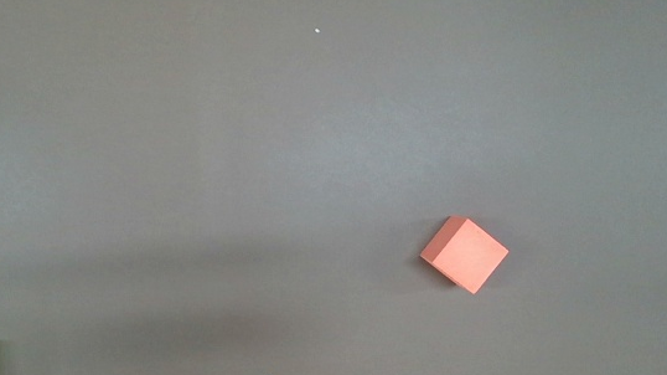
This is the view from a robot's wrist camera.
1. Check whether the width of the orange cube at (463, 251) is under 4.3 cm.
no
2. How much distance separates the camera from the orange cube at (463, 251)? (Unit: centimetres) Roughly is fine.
53 cm
